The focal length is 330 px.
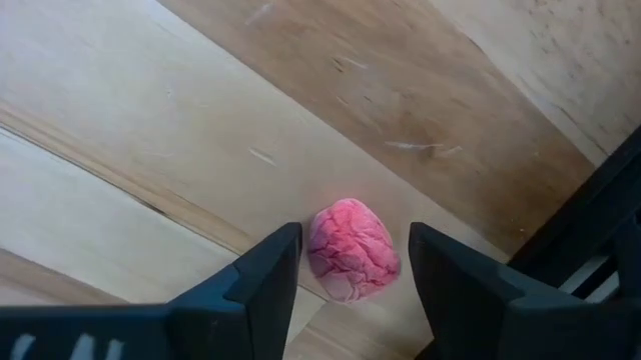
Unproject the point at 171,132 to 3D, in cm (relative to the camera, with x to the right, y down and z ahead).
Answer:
(-4.5, -1.4, 9.3)

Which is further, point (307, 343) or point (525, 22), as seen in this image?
point (307, 343)

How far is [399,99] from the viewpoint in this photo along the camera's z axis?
3.87 inches

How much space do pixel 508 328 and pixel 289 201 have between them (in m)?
0.07

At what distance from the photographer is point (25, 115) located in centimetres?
8.7

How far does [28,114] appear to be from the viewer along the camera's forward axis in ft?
0.28

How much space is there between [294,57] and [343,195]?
0.04 m

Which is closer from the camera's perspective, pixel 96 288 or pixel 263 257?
pixel 263 257

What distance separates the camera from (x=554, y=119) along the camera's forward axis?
107 mm

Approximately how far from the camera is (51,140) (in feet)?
0.29

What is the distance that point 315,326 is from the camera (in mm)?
125

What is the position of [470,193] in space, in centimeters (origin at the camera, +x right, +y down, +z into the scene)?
(5.0, 0.4, 11.3)

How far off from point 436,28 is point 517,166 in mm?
55

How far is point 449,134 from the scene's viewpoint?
0.10 m

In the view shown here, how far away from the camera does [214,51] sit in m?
0.09

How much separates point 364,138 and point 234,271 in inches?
2.16

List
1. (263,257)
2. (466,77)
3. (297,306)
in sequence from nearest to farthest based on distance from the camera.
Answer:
(263,257) → (466,77) → (297,306)

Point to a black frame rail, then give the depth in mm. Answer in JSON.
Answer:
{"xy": [592, 230], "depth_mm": 109}
